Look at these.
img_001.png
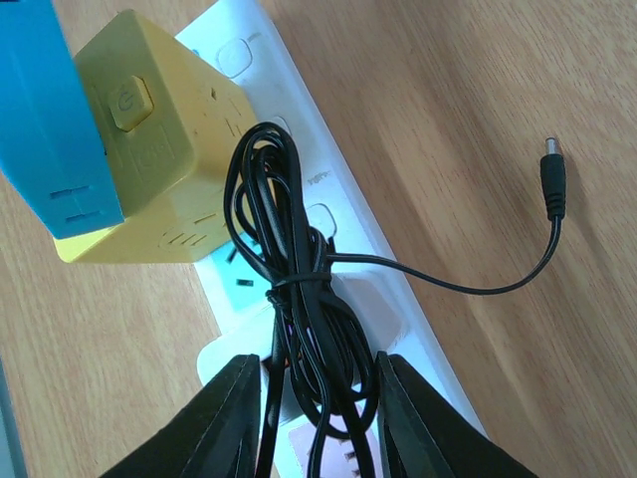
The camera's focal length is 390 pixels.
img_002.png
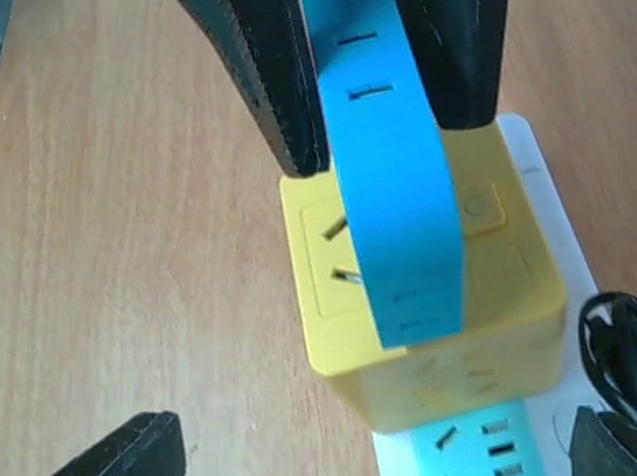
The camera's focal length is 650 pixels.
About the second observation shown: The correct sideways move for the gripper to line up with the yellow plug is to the right.
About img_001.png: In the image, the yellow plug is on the left.
